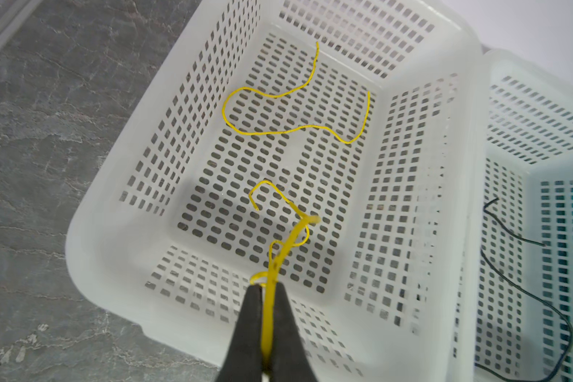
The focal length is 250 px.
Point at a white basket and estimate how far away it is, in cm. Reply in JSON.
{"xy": [169, 240], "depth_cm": 23.4}
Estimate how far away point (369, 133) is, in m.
0.323
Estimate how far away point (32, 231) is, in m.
0.221
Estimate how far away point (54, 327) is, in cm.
21.0
